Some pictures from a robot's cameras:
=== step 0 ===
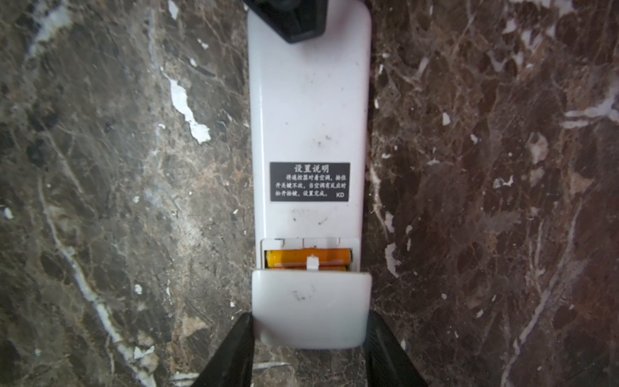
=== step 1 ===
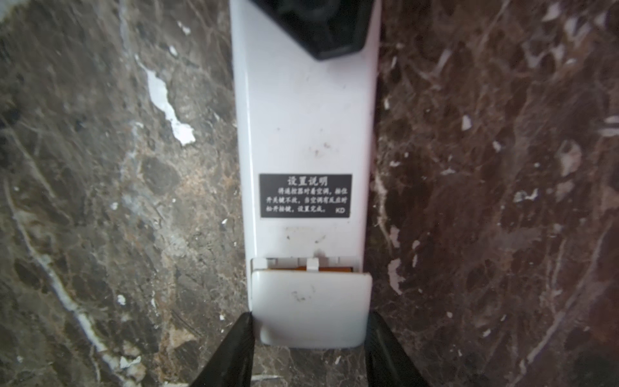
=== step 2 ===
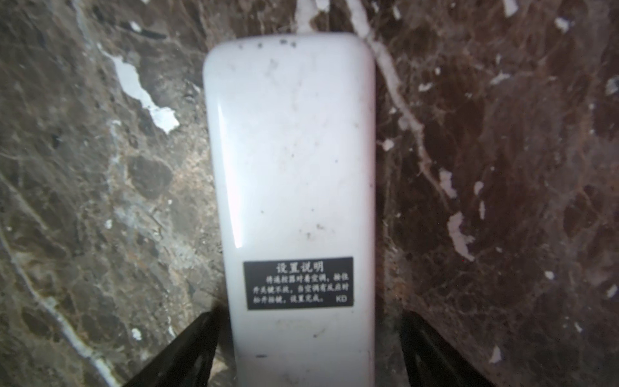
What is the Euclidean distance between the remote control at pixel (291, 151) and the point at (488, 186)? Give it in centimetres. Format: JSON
{"value_cm": 8.0}
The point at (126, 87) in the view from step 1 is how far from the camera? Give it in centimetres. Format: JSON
{"value_cm": 9.2}
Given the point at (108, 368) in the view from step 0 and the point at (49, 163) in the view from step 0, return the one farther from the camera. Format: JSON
{"value": "point at (108, 368) in the view from step 0"}
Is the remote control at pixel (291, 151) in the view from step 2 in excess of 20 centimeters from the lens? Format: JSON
{"value": false}
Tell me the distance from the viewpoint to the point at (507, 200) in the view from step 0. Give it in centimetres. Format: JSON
{"value_cm": 12.9}
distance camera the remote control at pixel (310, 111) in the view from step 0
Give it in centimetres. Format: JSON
{"value_cm": 9.6}
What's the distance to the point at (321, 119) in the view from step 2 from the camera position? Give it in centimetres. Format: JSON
{"value_cm": 6.5}
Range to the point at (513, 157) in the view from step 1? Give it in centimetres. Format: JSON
{"value_cm": 10.7}
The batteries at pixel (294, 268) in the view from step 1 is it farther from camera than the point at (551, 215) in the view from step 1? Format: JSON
{"value": false}
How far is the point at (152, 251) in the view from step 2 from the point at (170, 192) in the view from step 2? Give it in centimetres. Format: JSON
{"value_cm": 2.6}
